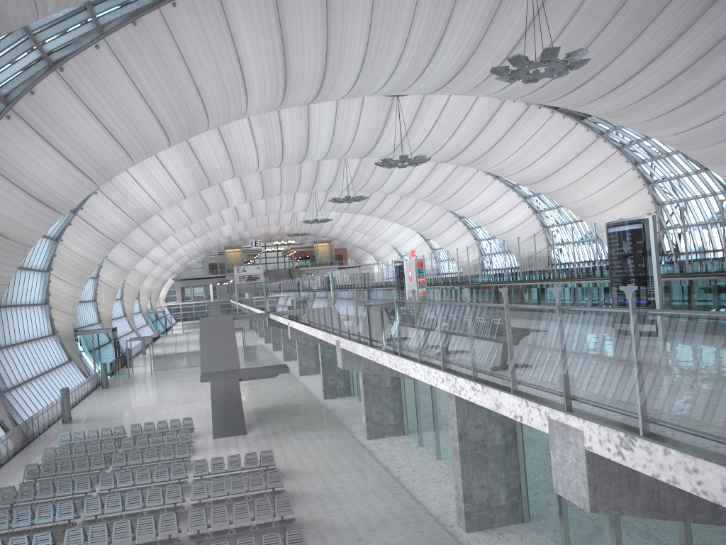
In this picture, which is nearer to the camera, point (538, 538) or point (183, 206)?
point (538, 538)

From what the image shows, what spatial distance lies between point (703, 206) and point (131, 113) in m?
23.2

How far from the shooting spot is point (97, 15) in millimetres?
22544

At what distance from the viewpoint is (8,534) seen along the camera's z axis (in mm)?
16329

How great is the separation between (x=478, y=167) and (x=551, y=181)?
6.47 meters

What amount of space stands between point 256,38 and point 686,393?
26201 millimetres

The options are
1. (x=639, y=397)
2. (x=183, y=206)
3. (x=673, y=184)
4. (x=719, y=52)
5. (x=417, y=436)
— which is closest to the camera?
(x=639, y=397)

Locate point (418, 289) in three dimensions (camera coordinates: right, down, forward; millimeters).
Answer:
(1755, 525, 19822)

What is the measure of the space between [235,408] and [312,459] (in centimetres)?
799

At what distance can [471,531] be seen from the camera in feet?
50.5

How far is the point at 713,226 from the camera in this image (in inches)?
456

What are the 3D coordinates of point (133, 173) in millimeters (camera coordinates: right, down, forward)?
(-15595, -6725, 42750)

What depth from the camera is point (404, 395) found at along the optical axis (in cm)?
2520

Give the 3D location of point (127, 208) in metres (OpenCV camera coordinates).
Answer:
(-16.83, -4.54, 45.02)

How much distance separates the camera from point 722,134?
37515mm

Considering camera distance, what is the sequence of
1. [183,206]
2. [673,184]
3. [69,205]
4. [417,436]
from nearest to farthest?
[417,436], [69,205], [673,184], [183,206]

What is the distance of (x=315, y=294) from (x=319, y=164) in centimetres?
4801

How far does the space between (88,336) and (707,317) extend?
52511 mm

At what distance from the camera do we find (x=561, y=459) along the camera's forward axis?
17.9ft

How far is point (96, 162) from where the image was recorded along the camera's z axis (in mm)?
28550

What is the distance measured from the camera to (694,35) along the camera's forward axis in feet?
104

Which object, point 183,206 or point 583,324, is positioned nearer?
point 583,324
